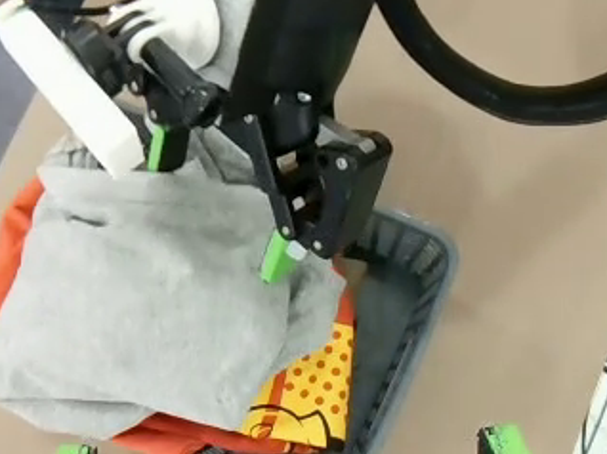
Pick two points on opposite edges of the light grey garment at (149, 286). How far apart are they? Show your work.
Actual span ≈ 19.7 cm
Edges: (25, 248), (326, 341)
Span in pixels = √((326 - 25)² + (341 - 248)²) = 315 px
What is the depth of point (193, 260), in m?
0.380
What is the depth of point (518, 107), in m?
0.295
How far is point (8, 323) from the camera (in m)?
0.398
